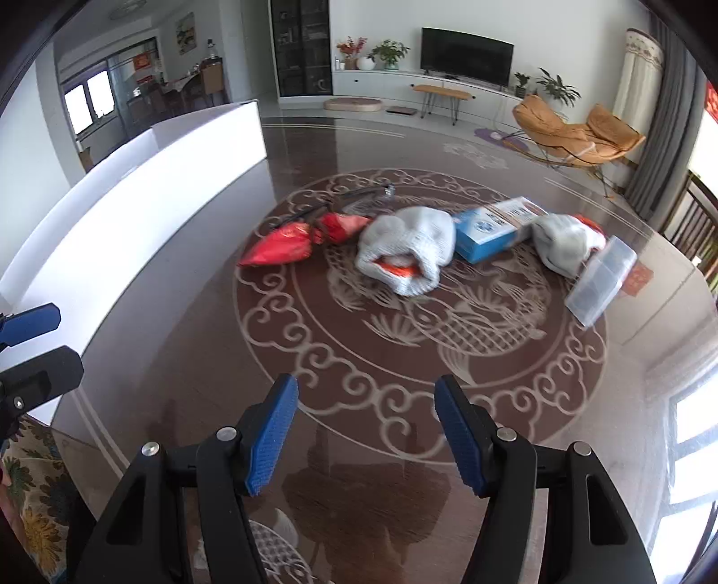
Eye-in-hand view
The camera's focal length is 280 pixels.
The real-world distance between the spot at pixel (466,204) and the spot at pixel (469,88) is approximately 255.4 centimetres.
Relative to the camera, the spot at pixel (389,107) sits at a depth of 219.0 centimetres.
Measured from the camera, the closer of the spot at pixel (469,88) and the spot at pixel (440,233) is the spot at pixel (440,233).
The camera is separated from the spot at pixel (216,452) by 6.3 centimetres.
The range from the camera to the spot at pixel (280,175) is 32.6 centimetres.
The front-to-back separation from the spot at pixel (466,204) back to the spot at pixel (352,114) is 183.3 centimetres.
